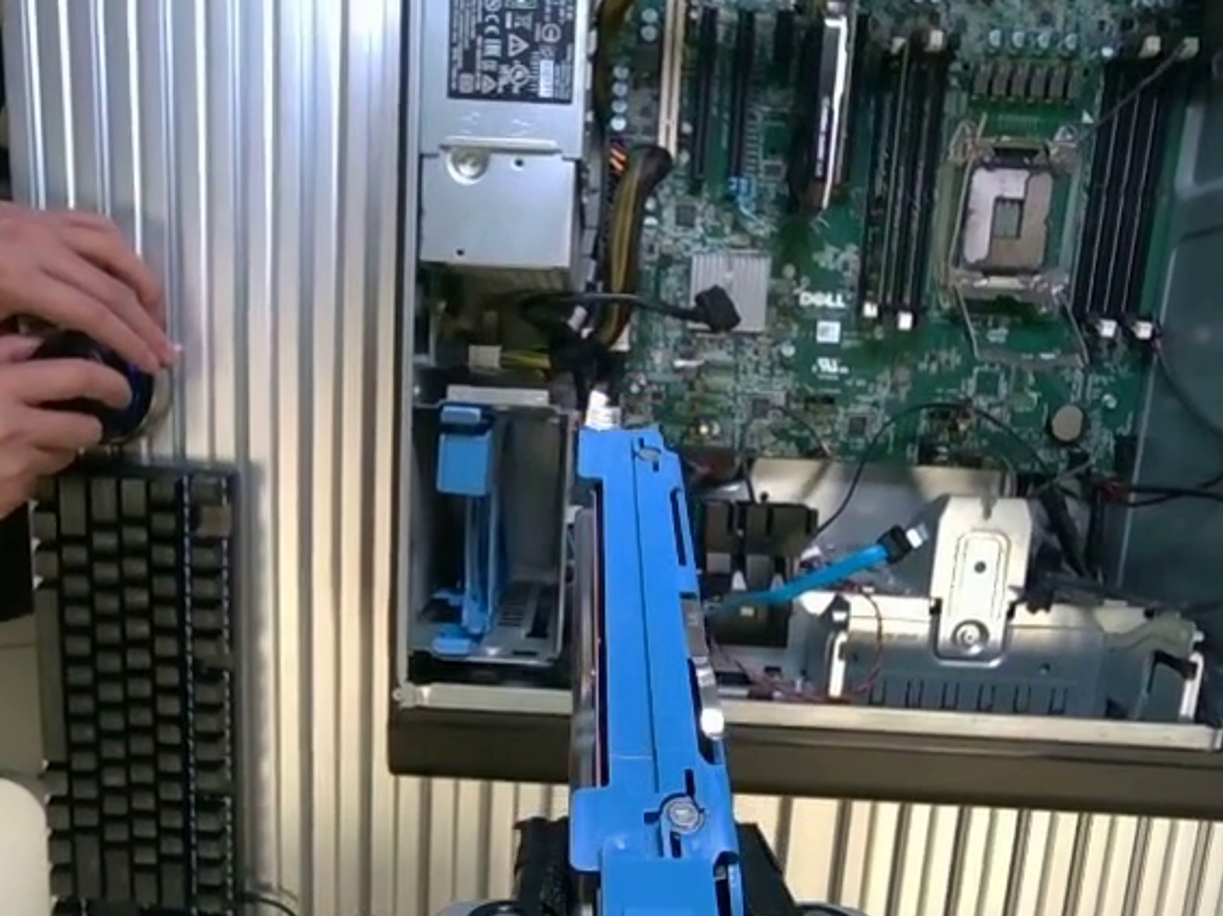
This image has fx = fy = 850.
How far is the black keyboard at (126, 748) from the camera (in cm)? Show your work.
True size ≈ 12.2 cm
Opposite edges: (45, 750), (231, 747)
Size in the image = sqrt((231 - 45)^2 + (750 - 747)^2) = 186 px
Depth = focal length * true size / size in the image = 850 * 12.2 / 186 = 55.8 cm
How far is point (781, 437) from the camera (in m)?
0.508
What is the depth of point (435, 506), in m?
0.433
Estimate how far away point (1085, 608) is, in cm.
44.0
